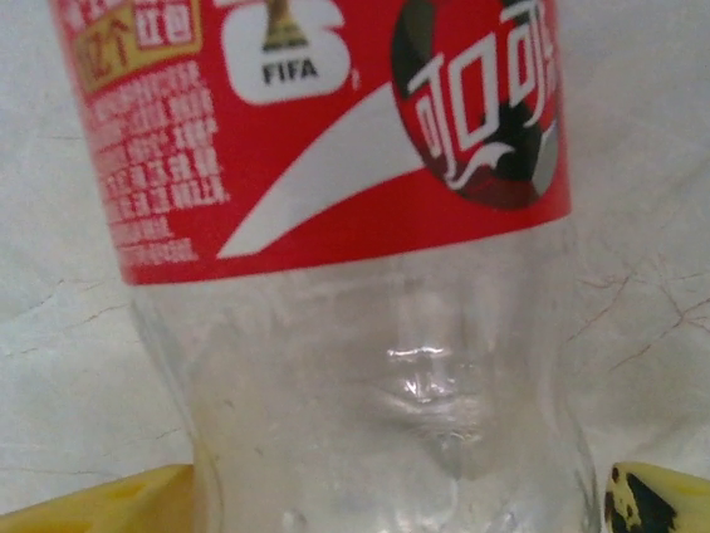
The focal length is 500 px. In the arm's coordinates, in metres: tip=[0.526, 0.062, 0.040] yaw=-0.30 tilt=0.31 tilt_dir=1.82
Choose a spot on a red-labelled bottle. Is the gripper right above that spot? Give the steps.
Red-labelled bottle: pixel (388, 377)
Going straight down, the gripper lands at: (404, 489)
Error right in the image ≈ -0.001 m
Error up in the image ≈ 0.024 m
Image right, in the arm's axes = (cos(yaw), sin(yaw)) = (cos(-0.30), sin(-0.30)) = (0.955, -0.296)
Image up, in the arm's axes = (-sin(yaw), cos(yaw)) = (0.296, 0.955)
Move = error right * image right + error up * image up = -0.001 * (0.955, -0.296) + 0.024 * (0.296, 0.955) = (0.006, 0.023) m
Goal = tip + move = (0.526, 0.062) + (0.006, 0.023) = (0.532, 0.085) m
Length of the move = sqrt(0.006^2 + 0.023^2) = 0.024 m
Lined up (within 0.02 m)? 0.024 >= 0.02, so no
